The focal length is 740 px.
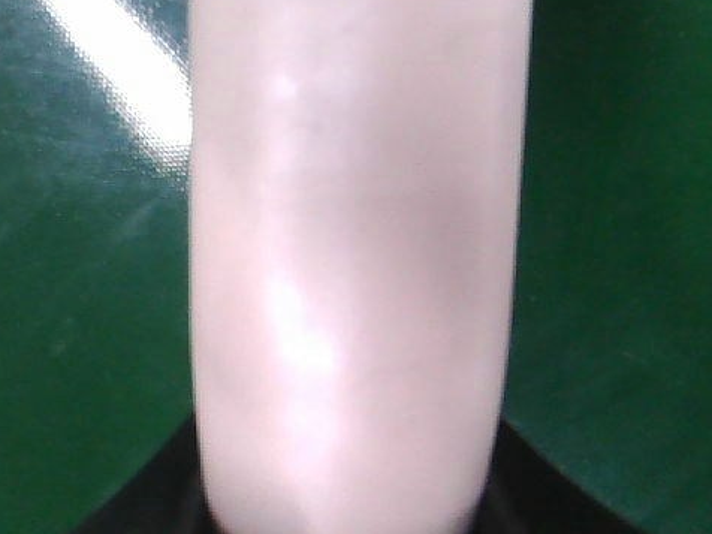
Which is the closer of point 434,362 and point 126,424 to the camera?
point 434,362

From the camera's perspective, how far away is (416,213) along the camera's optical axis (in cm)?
8.3

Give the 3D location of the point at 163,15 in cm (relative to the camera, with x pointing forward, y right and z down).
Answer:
(16.1, -4.2, -5.6)

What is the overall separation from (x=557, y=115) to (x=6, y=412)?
5.97 inches

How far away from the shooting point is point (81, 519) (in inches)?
7.58

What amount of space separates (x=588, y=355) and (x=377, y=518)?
107 millimetres

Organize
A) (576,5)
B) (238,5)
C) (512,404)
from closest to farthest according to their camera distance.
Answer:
(238,5) → (576,5) → (512,404)

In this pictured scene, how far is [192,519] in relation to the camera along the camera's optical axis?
77 millimetres

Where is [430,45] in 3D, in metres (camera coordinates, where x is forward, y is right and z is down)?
(0.081, 0.008, -0.024)

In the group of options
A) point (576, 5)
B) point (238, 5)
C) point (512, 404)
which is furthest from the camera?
point (512, 404)

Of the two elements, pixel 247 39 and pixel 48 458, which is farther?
pixel 48 458

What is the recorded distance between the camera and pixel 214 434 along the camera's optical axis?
0.090 m

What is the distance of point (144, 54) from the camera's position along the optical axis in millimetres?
163

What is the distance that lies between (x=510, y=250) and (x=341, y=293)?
2.5cm

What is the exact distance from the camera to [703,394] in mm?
180

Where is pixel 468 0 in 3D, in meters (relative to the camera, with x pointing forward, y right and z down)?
(0.081, 0.012, -0.029)

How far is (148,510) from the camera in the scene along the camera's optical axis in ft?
0.261

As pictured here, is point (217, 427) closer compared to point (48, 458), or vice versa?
point (217, 427)

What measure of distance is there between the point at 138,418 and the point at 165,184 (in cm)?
6.0

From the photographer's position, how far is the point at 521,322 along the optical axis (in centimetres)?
17.8

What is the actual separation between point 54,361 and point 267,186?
123 millimetres

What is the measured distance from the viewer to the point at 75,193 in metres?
0.173
